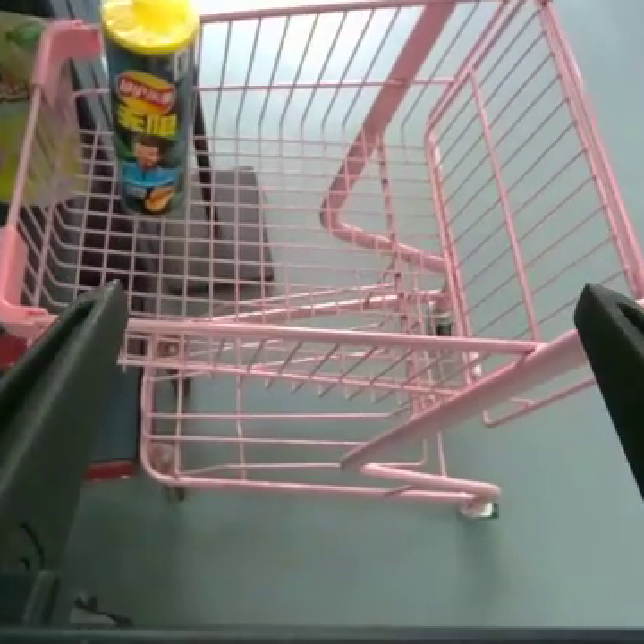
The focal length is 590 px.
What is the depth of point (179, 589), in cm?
101.1
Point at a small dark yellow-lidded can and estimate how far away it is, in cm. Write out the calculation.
Position in the image: (149, 133)
Edges: (113, 108), (194, 108)
Span in the image = 194 - 113 = 81 px
Actual span ≈ 6.4 cm
Distance from the camera = focal length * actual span / span in the image = 590 * 6.4 / 81 = 46.6 cm
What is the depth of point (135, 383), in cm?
100.6
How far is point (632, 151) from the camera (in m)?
1.507
